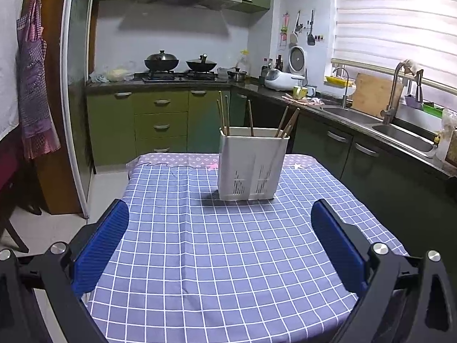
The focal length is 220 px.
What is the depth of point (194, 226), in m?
0.409
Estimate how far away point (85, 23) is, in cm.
143.8
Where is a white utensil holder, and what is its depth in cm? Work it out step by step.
Position in the image: (250, 162)
Edge pixels: (250, 199), (254, 127)
Apparent size = sqrt((254 - 250)**2 + (199 - 127)**2) = 72 px
Actual size ~ 16.6 cm
Distance = focal length * actual size / apparent size = 220 * 16.6 / 72 = 50.7 cm
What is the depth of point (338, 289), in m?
0.265
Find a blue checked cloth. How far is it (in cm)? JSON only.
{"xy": [203, 276], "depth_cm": 30.1}
